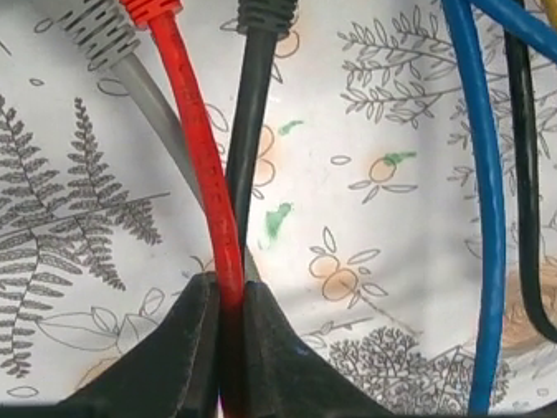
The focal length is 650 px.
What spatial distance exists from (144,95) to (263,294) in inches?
2.22

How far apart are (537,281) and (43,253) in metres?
0.146

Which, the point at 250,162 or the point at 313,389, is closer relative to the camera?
the point at 313,389

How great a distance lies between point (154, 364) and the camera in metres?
0.092

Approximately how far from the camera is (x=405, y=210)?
0.691 feet

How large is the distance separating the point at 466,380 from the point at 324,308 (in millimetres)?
74

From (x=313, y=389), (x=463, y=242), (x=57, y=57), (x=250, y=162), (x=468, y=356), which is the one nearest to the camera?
(x=313, y=389)

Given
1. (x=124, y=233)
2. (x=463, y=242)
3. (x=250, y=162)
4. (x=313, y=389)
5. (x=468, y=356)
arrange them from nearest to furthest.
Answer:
(x=313, y=389)
(x=250, y=162)
(x=124, y=233)
(x=463, y=242)
(x=468, y=356)

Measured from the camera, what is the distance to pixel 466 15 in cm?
16.3

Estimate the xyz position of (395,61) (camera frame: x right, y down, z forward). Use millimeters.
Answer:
(33, -42, 187)

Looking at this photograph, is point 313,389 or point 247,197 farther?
point 247,197

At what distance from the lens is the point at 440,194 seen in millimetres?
211

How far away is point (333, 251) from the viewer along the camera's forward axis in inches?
8.30

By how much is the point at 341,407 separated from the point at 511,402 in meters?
0.214

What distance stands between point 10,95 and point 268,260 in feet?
0.297

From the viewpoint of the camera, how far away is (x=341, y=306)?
22.2 centimetres

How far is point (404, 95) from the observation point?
19.2cm

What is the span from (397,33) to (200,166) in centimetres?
8.3

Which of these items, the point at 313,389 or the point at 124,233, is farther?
the point at 124,233

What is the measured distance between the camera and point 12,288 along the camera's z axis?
187 millimetres

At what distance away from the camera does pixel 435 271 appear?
0.739 feet

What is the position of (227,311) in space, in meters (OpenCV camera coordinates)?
(-0.011, 0.021, 0.133)

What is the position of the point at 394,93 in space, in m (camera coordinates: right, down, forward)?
(0.033, -0.034, 0.191)
